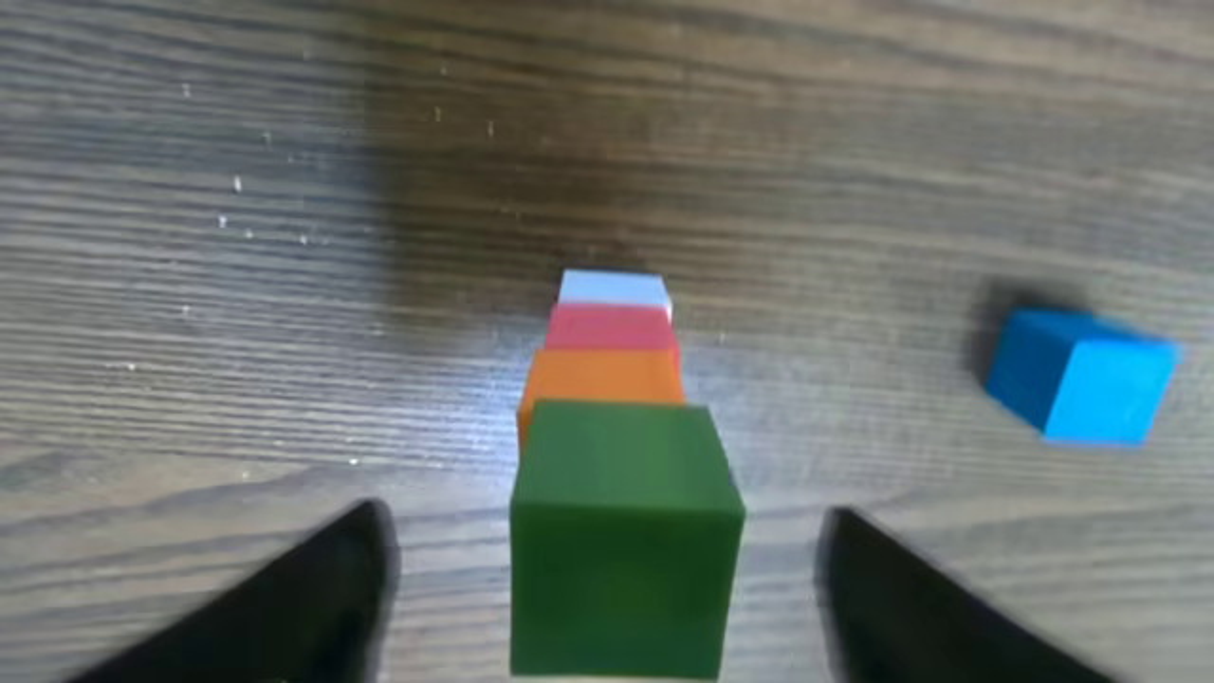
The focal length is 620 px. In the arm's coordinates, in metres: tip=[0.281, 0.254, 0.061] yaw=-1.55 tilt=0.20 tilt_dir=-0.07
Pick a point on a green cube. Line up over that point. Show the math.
Green cube: at (626, 503)
Going straight down, the gripper lands at: (605, 538)
Error right in the picture: about 0.001 m
Error up in the picture: about 0.022 m
Picture right, in the arm's axes = (cos(yaw), sin(yaw)) = (cos(-1.55), sin(-1.55)) = (0.021, -1.000)
Picture up, in the arm's axes = (-sin(yaw), cos(yaw)) = (1.000, 0.021)
Move = error right * picture right + error up * picture up = 0.001 * (0.021, -1.000) + 0.022 * (1.000, 0.021) = (0.022, -0.001) m
Target = tip + move = (0.281, 0.254) + (0.022, -0.001) = (0.303, 0.253) m
Distance to move = sqrt(0.022^2 + (-0.001)^2) = 0.022 m
Lined up to begin with (within 0.02 m)? 0.022 >= 0.02, so no
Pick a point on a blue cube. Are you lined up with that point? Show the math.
Blue cube: at (1082, 372)
Going straight down, the gripper lands at: (605, 538)
Error right in the picture: about 0.114 m
Error up in the picture: about 0.012 m
Picture right, in the arm's axes = (cos(yaw), sin(yaw)) = (cos(-1.55), sin(-1.55)) = (0.021, -1.000)
Picture up, in the arm's axes = (-sin(yaw), cos(yaw)) = (1.000, 0.021)
Move = error right * picture right + error up * picture up = 0.114 * (0.021, -1.000) + 0.012 * (1.000, 0.021) = (0.014, -0.114) m
Target = tip + move = (0.281, 0.254) + (0.014, -0.114) = (0.295, 0.140) m
Distance to move = sqrt(0.014^2 + (-0.114)^2) = 0.115 m
Lined up (within 0.02 m)? 0.115 >= 0.02, so no
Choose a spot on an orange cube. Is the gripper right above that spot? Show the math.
Orange cube: at (575, 376)
Going straight down, the gripper lands at: (605, 538)
Error right in the picture: about -0.005 m
Error up in the picture: about 0.024 m
Picture right, in the arm's axes = (cos(yaw), sin(yaw)) = (cos(-1.55), sin(-1.55)) = (0.021, -1.000)
Picture up, in the arm's axes = (-sin(yaw), cos(yaw)) = (1.000, 0.021)
Move = error right * picture right + error up * picture up = -0.005 * (0.021, -1.000) + 0.024 * (1.000, 0.021) = (0.024, 0.006) m
Target = tip + move = (0.281, 0.254) + (0.024, 0.006) = (0.305, 0.260) m
Distance to move = sqrt(0.024^2 + 0.006^2) = 0.025 m
Lined up (within 0.02 m)? 0.025 >= 0.02, so no
